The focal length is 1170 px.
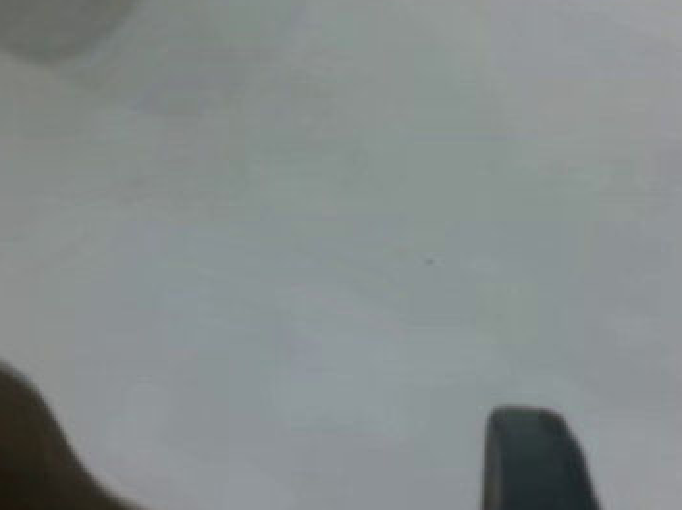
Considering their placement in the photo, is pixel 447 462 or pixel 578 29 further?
pixel 578 29

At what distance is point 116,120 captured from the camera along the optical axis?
1.516 feet

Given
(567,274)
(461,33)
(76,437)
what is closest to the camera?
(76,437)

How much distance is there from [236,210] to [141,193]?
0.04 metres

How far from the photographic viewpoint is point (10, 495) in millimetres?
1223

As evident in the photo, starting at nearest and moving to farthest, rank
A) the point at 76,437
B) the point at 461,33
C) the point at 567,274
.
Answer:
the point at 76,437 < the point at 567,274 < the point at 461,33

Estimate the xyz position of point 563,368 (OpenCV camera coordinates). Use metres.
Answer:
(0.082, 0.042, 0.440)

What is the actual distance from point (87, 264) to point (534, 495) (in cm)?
35.1

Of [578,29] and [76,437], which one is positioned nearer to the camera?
[76,437]

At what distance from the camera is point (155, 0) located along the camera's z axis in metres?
0.48

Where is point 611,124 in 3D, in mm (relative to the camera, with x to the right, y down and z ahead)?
(110, -53, 481)

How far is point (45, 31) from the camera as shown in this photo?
475 millimetres

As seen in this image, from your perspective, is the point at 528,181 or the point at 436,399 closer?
the point at 436,399

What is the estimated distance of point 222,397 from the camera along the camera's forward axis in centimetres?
42.4

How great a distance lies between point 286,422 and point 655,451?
132 millimetres

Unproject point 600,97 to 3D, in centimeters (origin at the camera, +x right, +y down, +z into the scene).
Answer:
(10.6, -6.5, 48.5)

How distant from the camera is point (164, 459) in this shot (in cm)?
41.3

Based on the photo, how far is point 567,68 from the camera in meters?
0.49

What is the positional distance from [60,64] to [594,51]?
0.725 feet

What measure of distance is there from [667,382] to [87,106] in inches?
9.68

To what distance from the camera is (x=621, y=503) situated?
42.3cm

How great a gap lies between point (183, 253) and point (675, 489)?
19.6 cm

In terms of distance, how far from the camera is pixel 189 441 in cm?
41.7
